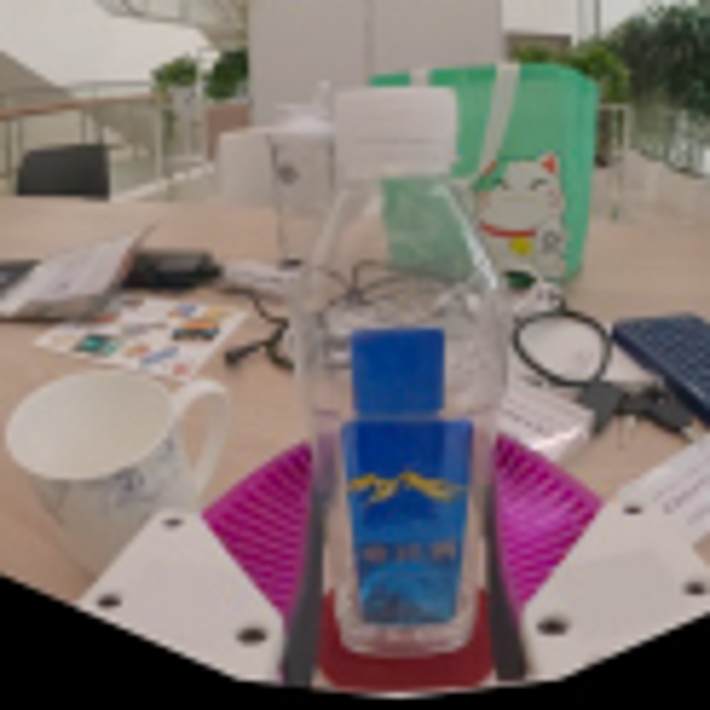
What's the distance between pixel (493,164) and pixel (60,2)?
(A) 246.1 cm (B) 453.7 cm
(B) 453.7 cm
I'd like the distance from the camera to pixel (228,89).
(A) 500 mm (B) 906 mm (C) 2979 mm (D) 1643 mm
(C) 2979 mm
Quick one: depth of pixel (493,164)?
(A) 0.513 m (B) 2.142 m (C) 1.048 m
(A) 0.513 m
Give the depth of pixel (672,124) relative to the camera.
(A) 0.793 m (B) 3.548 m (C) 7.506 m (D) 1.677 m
(B) 3.548 m
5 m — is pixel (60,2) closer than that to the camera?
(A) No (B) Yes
(B) Yes
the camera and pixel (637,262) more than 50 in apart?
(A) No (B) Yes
(A) No
